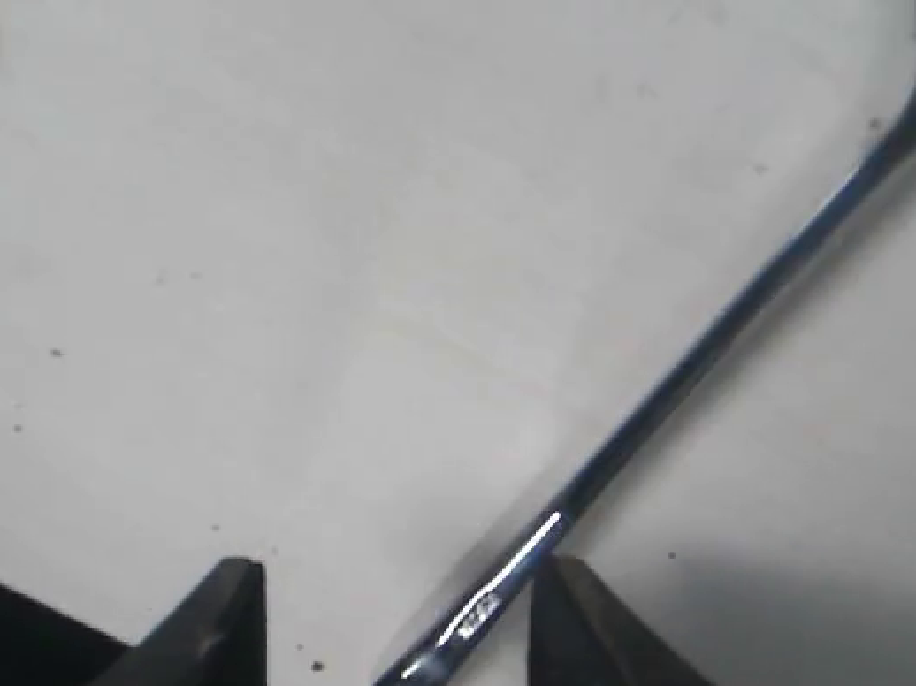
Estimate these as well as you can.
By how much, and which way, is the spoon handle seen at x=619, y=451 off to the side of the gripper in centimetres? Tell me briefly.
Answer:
3.3 centimeters right, approximately.
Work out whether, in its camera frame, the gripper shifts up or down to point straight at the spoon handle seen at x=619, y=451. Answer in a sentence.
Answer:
Shift up.
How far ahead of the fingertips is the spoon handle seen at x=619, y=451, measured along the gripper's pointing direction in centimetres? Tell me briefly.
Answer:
Roughly 1.9 centimeters.
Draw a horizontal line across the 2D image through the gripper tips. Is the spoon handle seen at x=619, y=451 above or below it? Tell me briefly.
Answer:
The spoon handle seen at x=619, y=451 appears above the gripper tips in the 2D image.
